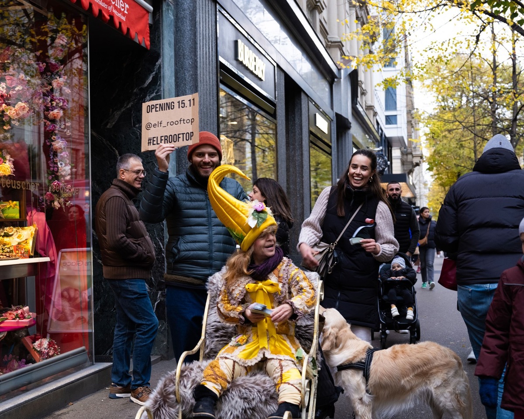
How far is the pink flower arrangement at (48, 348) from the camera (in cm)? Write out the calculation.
Edges: (35, 350), (56, 342)
True span ~ 20.5 cm
Span in pixels = sqrt((56 - 35)**2 + (350 - 342)**2) = 22 px
Focal length ~ 580 px
Distance from the camera = focal length * true span / span in pixels = 580 * 20.5 / 22 = 540.5 cm
